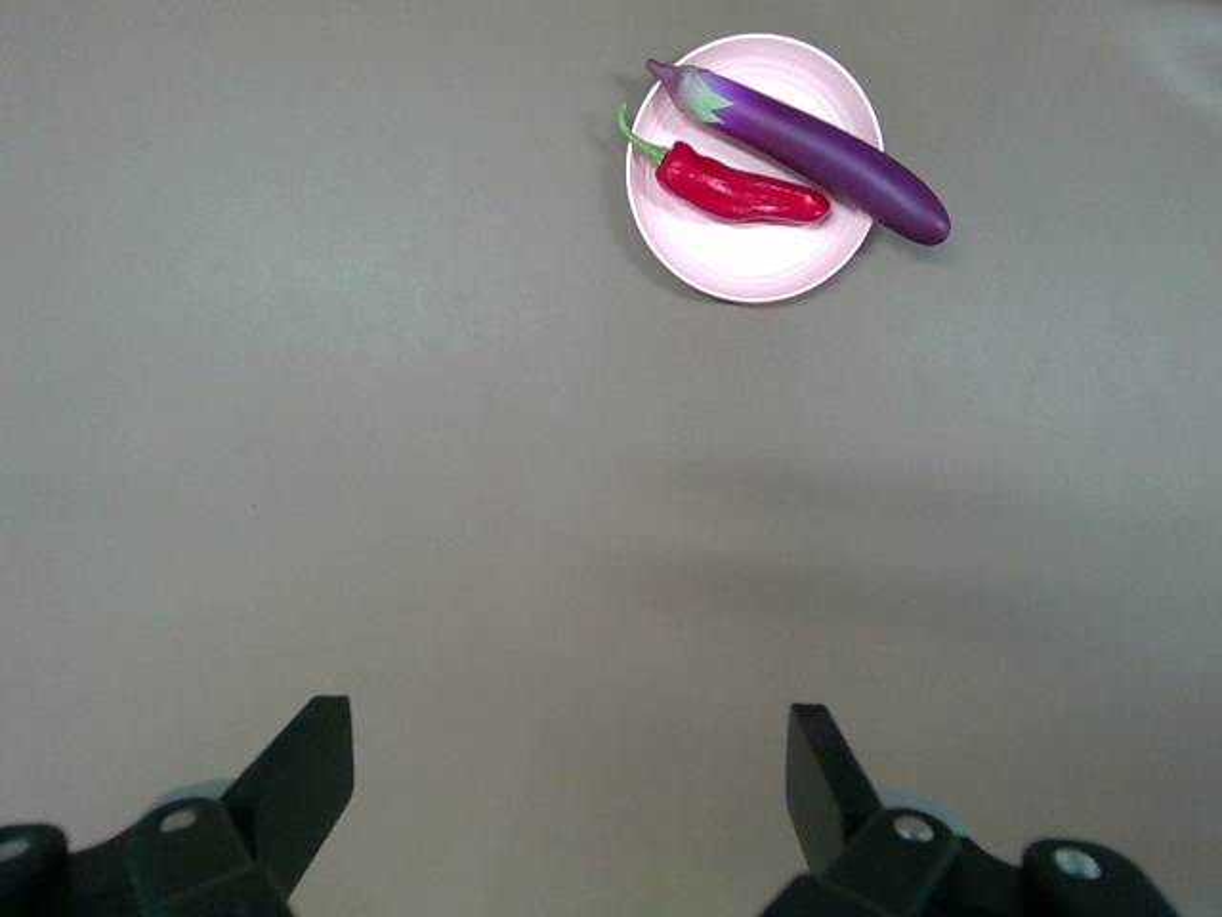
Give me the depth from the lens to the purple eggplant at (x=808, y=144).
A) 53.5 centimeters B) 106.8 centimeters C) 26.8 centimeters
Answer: A)
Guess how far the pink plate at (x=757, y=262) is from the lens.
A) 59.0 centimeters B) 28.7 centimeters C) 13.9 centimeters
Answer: A)
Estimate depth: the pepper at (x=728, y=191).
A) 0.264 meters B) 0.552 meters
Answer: B)
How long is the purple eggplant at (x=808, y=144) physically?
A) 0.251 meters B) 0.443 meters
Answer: A)
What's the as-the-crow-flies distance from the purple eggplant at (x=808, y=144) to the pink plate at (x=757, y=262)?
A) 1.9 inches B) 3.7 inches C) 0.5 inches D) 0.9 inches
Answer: B)
